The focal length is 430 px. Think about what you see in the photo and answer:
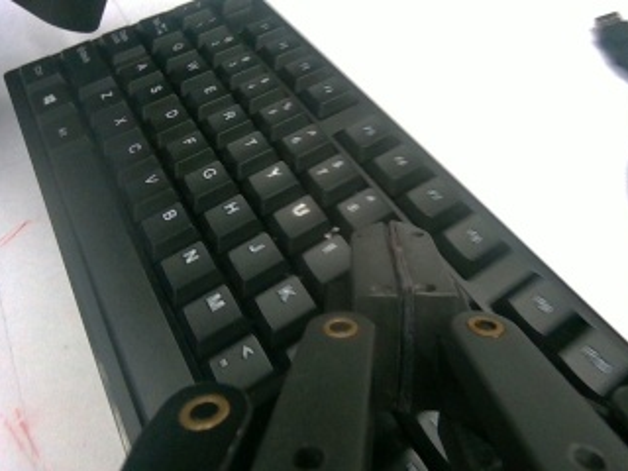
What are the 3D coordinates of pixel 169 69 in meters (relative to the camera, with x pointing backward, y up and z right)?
(-0.192, 0.073, -0.063)

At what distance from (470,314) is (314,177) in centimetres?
8.9

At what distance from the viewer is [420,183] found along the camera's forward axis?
14.6 centimetres

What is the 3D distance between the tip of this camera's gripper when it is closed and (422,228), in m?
0.032

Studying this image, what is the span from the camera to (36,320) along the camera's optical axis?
0.502 feet

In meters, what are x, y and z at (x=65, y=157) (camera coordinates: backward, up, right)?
(-0.170, 0.030, -0.094)

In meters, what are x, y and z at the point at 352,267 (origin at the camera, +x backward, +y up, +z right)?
(-0.088, -0.007, 0.008)

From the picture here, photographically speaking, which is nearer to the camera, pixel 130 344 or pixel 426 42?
pixel 130 344

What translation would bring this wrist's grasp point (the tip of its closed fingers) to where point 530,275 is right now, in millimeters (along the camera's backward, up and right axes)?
(-12, -6, 47)

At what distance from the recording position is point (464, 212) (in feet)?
0.445

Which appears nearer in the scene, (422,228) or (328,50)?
(422,228)

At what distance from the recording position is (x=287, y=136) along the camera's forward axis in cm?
16.1

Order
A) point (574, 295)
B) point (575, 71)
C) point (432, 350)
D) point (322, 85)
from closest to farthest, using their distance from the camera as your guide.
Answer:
point (432, 350) → point (574, 295) → point (322, 85) → point (575, 71)

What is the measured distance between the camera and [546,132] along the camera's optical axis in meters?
0.183

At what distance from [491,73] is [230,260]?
0.532 feet

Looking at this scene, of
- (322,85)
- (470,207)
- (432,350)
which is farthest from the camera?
(322,85)

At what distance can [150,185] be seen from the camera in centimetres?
15.7

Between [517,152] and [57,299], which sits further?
[517,152]

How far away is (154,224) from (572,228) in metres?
0.152

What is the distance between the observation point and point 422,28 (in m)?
0.230

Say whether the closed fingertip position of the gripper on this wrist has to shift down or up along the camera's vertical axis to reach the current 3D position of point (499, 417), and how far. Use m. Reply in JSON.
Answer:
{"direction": "down", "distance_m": 0.017}

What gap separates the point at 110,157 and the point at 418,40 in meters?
0.163

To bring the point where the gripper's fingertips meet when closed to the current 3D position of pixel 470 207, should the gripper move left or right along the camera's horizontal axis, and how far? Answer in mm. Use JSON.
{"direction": "right", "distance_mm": 34}

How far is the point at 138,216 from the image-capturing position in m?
0.150

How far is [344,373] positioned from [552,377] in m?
0.029

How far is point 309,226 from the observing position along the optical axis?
0.454 ft
